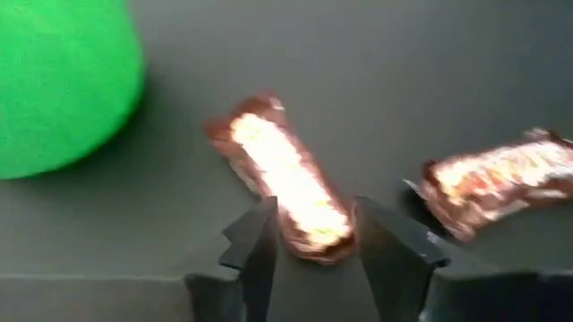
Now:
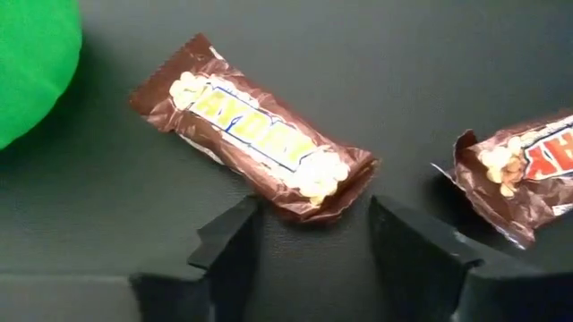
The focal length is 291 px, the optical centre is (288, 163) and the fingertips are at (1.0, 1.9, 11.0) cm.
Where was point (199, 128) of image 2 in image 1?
[246, 164]
